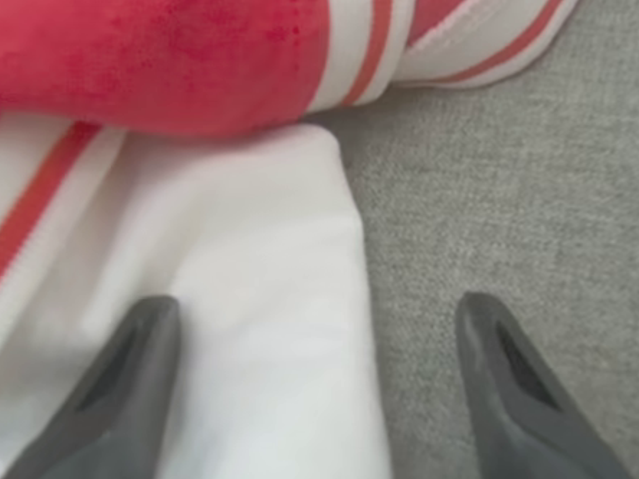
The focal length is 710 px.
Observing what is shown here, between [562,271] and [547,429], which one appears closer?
[547,429]

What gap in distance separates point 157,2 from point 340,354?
0.05 metres

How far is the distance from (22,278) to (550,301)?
2.80 inches

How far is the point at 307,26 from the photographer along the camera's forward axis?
0.325 ft

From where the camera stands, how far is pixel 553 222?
0.11m

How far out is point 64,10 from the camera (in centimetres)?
8.7

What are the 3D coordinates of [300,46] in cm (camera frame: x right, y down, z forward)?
(-0.2, -2.7, 10.0)

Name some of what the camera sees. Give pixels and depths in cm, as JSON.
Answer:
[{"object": "white sleeve", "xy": [264, 298], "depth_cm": 10.0}]

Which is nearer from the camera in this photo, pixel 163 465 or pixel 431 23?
pixel 163 465

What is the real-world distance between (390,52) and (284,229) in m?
0.03

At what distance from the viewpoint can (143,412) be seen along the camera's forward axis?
3.36 inches

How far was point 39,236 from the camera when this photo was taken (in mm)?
89

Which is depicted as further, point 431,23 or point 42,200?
point 431,23

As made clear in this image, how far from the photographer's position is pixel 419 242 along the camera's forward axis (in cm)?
11.2

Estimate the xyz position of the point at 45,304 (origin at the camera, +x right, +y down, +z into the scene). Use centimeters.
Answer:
(-3.5, 0.8, 9.2)

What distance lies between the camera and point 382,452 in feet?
0.29

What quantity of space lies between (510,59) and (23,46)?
0.265ft

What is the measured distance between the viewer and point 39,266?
3.49 inches
